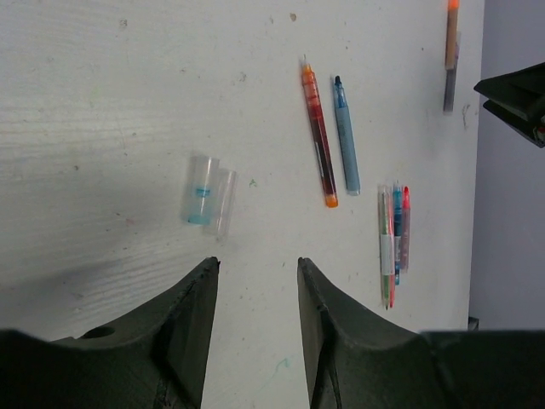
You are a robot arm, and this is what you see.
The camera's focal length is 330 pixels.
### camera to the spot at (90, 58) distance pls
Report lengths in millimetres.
146 millimetres

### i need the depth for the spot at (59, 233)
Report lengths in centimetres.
14.3 centimetres

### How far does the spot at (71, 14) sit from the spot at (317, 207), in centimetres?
20.0 centimetres

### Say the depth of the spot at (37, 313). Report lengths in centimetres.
14.0 centimetres

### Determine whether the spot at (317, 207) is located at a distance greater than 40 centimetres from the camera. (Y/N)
N

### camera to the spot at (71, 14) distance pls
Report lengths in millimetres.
140 millimetres

